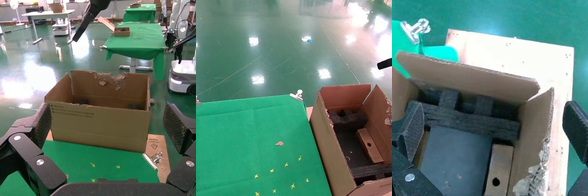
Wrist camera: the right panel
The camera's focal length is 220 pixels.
The camera depth at point <540, 24> is 52.5 centimeters.
Point <430, 22> sits 51.0 centimeters from the camera.
The Euclidean distance from point <586, 11> to point <540, 24> measures 11.8 centimeters.
